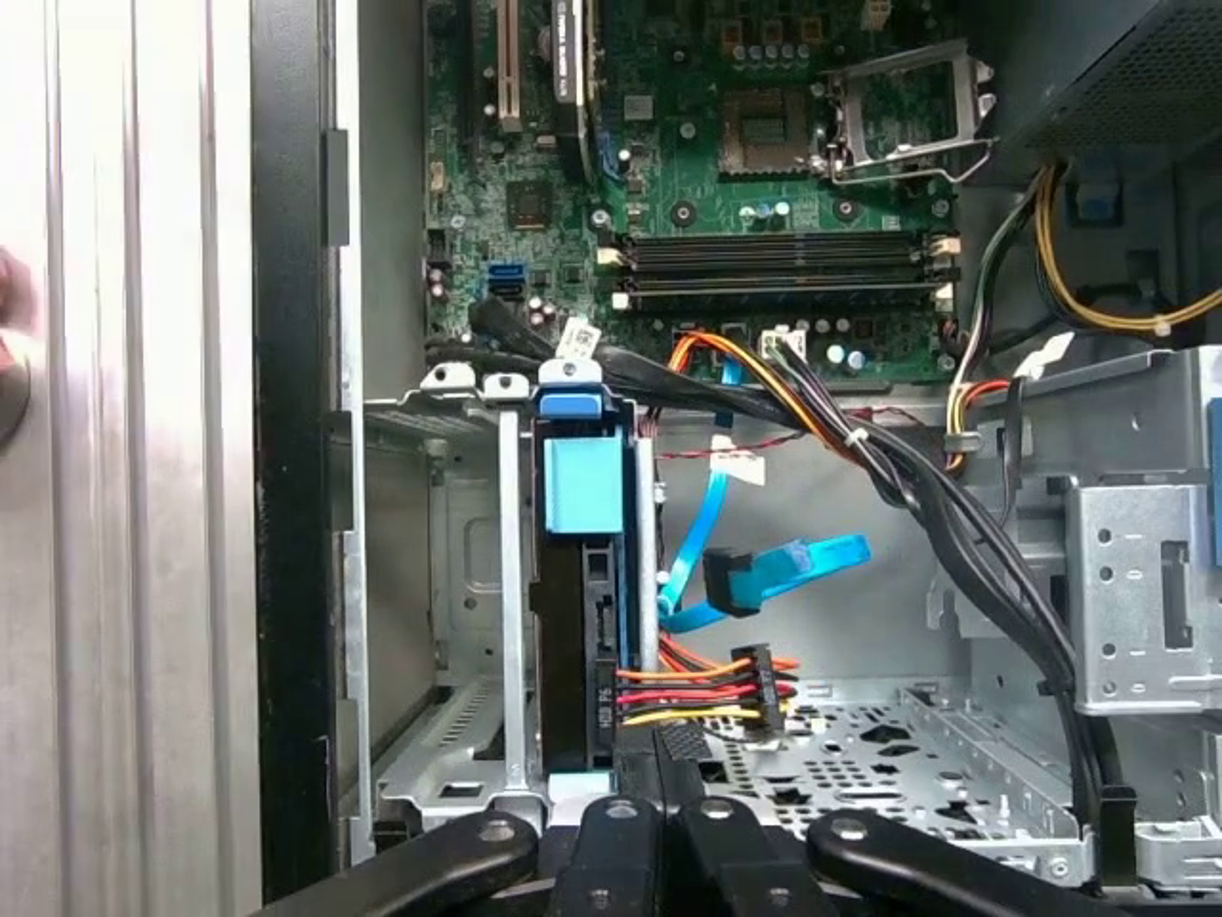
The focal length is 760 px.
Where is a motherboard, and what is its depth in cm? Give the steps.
Location: (655, 170)
Endpoints: (428, 192), (953, 192)
Size in pixels = 953 - 428 = 525 px
True size: about 24.3 cm
Distance = focal length * true size / size in pixels = 760 * 24.3 / 525 = 35.2 cm
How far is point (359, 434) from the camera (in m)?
0.201
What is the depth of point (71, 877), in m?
0.372
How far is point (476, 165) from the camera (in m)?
0.353
